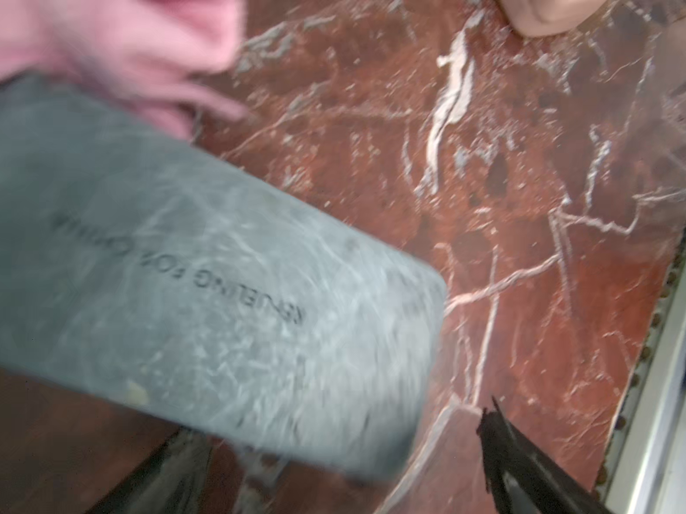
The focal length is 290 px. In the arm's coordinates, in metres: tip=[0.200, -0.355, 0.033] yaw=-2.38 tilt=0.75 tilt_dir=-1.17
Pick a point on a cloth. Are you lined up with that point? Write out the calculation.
Cloth: pixel (129, 48)
Spot straight below the gripper: (327, 407)
Error right in the picture ≈ -0.067 m
Error up in the picture ≈ 0.096 m
Picture right, in the arm's axes = (cos(yaw), sin(yaw)) = (cos(-2.38), sin(-2.38)) = (-0.724, -0.690)
Picture up, in the arm's axes = (-sin(yaw), cos(yaw)) = (0.690, -0.724)
Move = error right × picture right + error up × picture up = -0.067 × (-0.724, -0.690) + 0.096 × (0.690, -0.724) = (0.115, -0.023) m
Goal = tip + move = (0.200, -0.355) + (0.115, -0.023) = (0.315, -0.378) m
Distance to move = √(0.115² + (-0.023)²) = 0.117 m
Lined up (within 0.02 m)? 0.117 ≥ 0.02, so no
